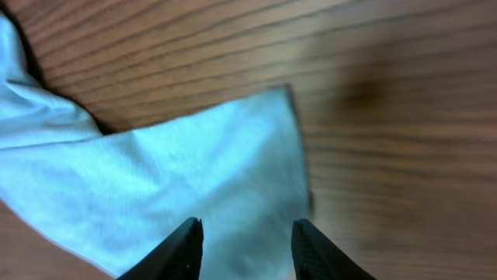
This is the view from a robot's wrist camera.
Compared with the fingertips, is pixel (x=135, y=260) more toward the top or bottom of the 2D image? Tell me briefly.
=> Pixel (x=135, y=260) is nearer the bottom of the 2D image than the fingertips.
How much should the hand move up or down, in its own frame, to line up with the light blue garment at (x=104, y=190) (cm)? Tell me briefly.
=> You'd move 4.4 cm down.
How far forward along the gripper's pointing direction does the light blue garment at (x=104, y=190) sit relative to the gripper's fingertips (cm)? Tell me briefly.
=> About 8.5 cm along the axis.
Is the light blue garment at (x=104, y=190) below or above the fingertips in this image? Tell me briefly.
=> The light blue garment at (x=104, y=190) appears above the fingertips in the image.
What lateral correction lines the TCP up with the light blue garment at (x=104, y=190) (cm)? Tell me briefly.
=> It's 10.9 cm left.
